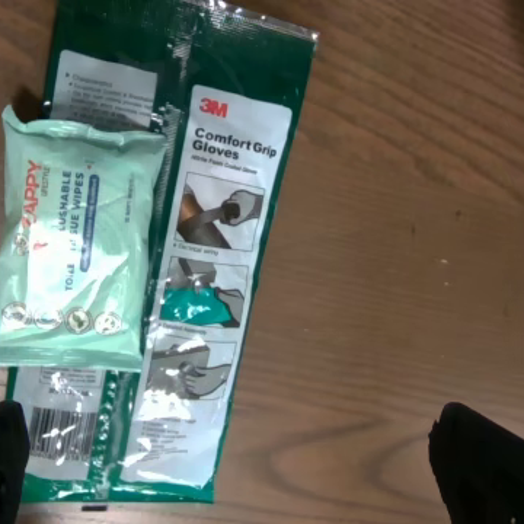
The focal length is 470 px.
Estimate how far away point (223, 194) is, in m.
0.266
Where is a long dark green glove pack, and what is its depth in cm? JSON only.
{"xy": [185, 70], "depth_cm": 25.0}
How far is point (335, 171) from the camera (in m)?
0.300
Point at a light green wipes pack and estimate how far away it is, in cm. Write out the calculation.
Position in the image: (82, 169)
Endpoints: (57, 364), (85, 126)
Apparent span = √((85 - 57)² + (364 - 126)²) = 240 px
Physical span ≈ 12.4 cm
Depth = focal length × physical span / apparent span = 470 × 12.4 / 240 = 24.3 cm
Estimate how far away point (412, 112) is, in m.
0.307
